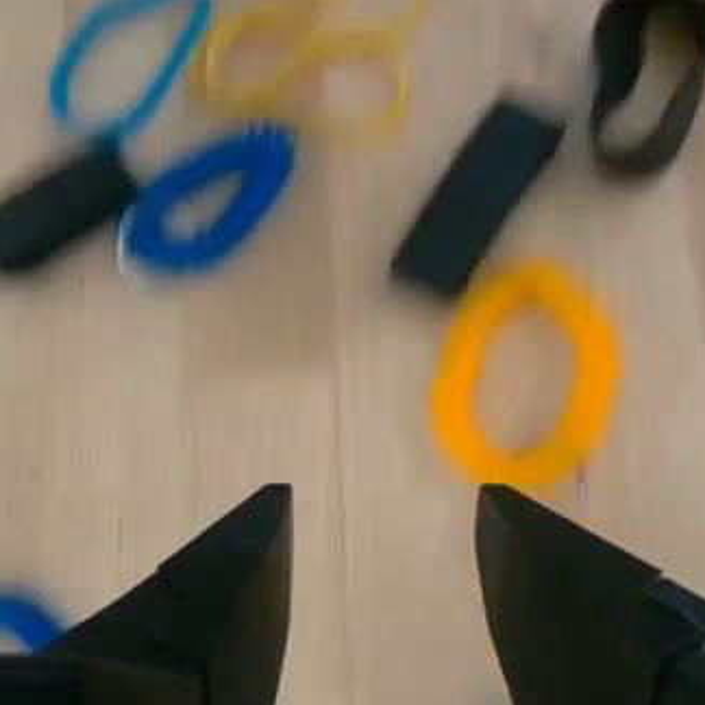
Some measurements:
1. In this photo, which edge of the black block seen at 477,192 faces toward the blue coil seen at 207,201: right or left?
left
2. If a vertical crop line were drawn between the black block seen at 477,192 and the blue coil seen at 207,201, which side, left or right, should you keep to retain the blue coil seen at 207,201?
left
